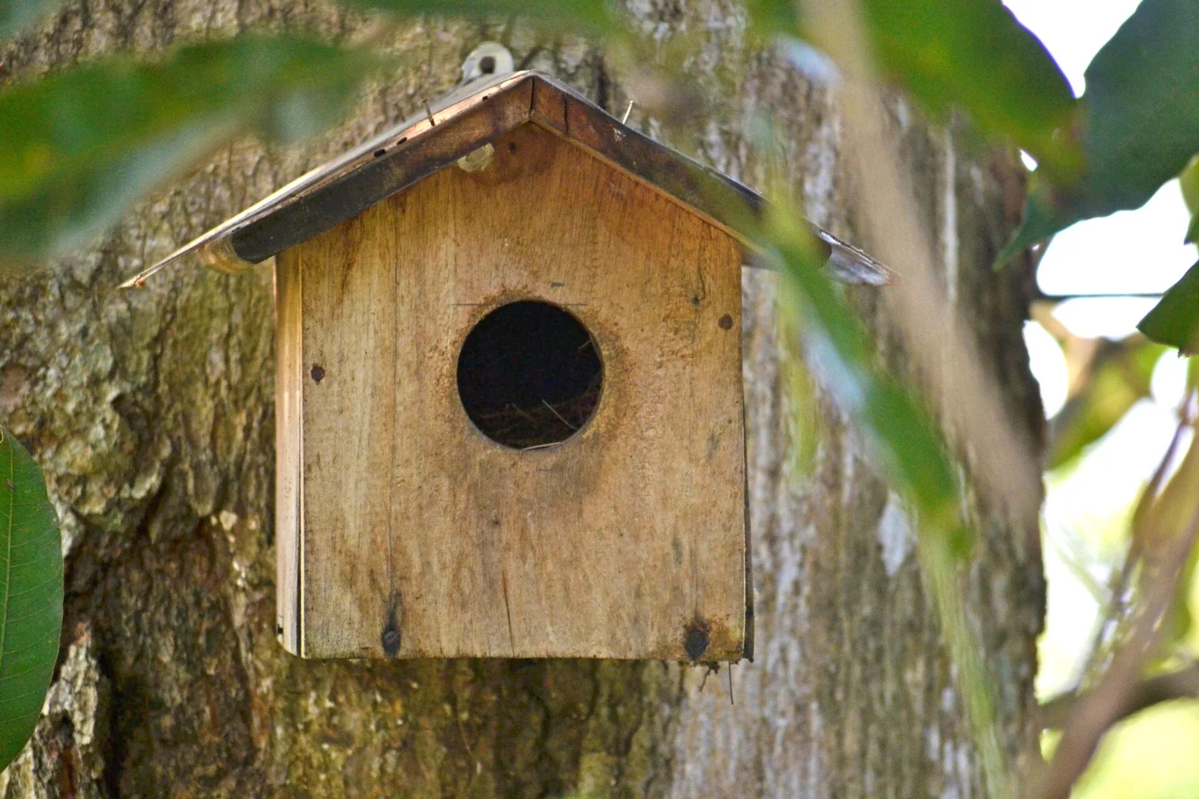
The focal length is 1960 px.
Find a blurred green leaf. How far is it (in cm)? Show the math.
Pixel: (866, 384)
Endpoints: (772, 211), (967, 551)
Span in the image = sqrt((967 - 772)^2 + (551 - 211)^2) = 392 px
True span: about 8.0 cm
Depth = focal length * true span / span in the image = 1960 * 8.0 / 392 = 40.0 cm
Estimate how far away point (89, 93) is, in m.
0.510
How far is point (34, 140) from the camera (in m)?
0.502
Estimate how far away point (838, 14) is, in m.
0.423
